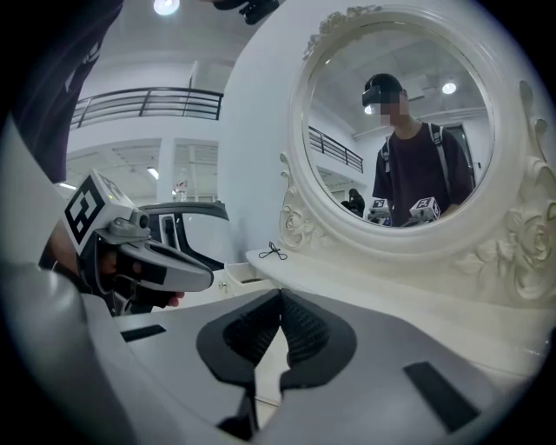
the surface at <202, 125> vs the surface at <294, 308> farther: The surface at <202, 125>
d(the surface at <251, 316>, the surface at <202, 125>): 284.3 cm
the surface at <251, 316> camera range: 6.9 cm
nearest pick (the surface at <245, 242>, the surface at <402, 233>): The surface at <402, 233>
